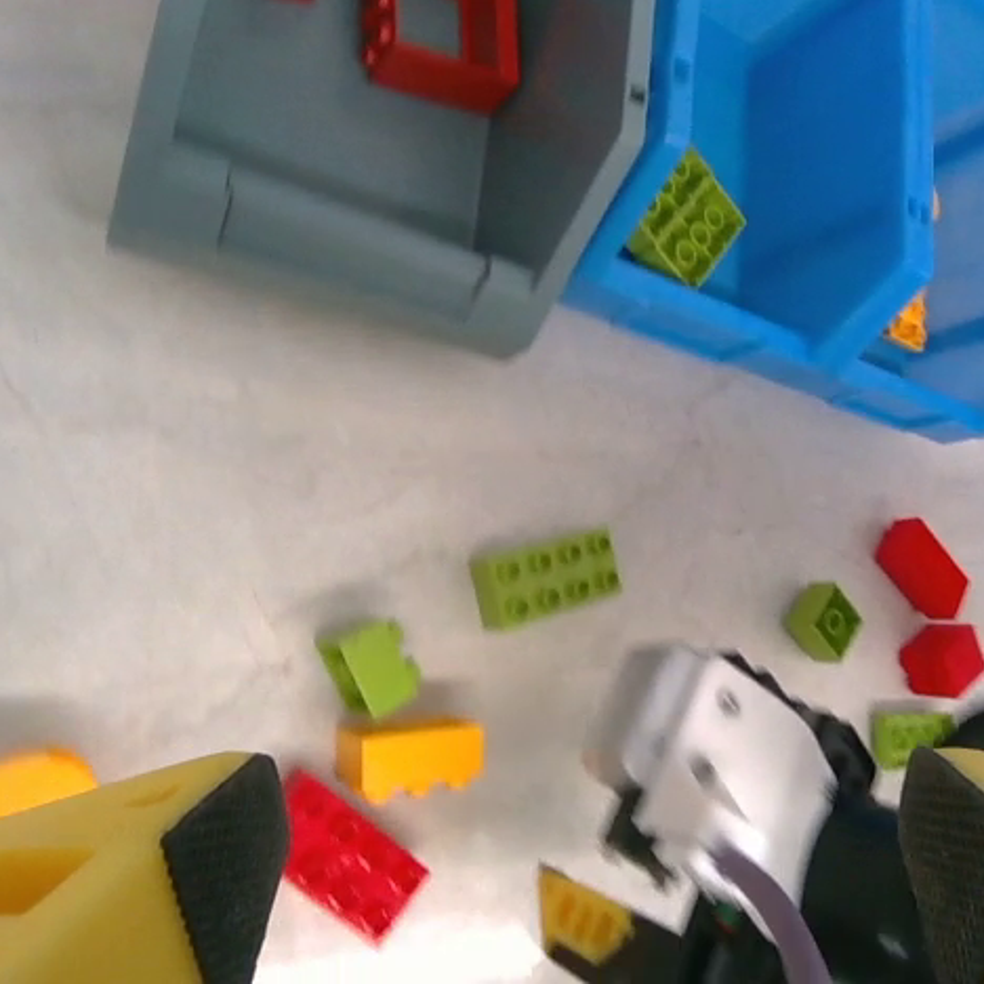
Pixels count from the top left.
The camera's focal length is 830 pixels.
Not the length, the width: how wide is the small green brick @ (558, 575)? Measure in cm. 3.0 centimeters.
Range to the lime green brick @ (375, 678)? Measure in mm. 298 millimeters.
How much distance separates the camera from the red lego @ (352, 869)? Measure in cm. 29.6 centimeters.
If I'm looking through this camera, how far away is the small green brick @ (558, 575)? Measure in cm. 36.2 centimeters.
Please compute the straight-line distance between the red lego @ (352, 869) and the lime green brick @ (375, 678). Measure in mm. 70 millimeters.
